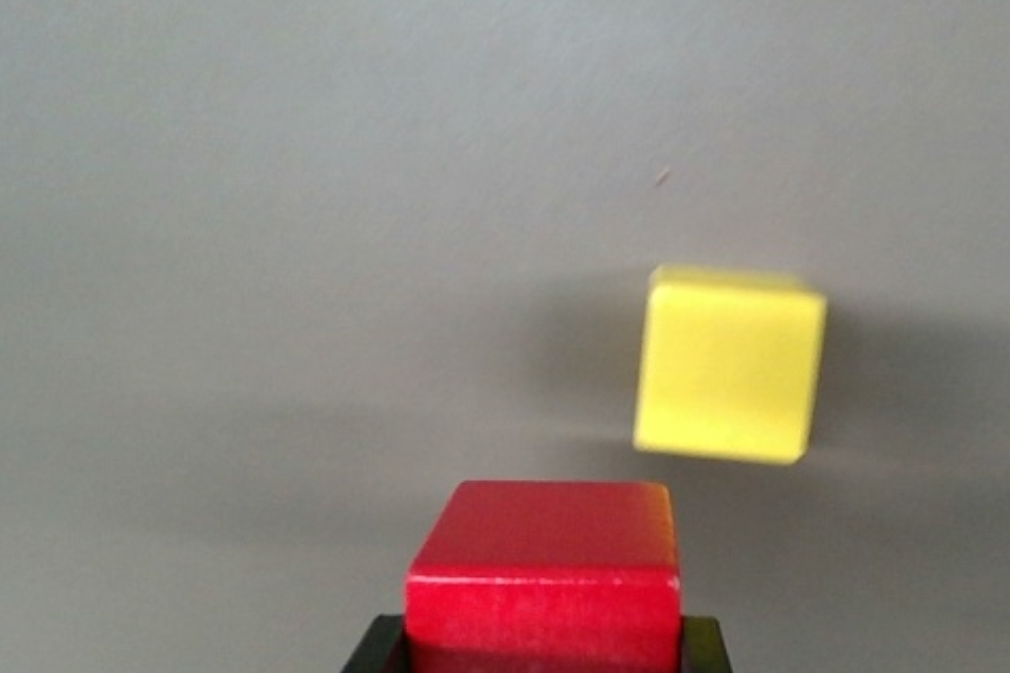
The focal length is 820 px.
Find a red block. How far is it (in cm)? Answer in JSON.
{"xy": [543, 610], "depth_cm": 14.4}
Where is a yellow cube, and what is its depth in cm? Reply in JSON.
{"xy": [731, 339], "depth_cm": 23.8}
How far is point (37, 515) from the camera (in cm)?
32.0
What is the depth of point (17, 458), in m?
0.315
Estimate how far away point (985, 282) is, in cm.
27.4
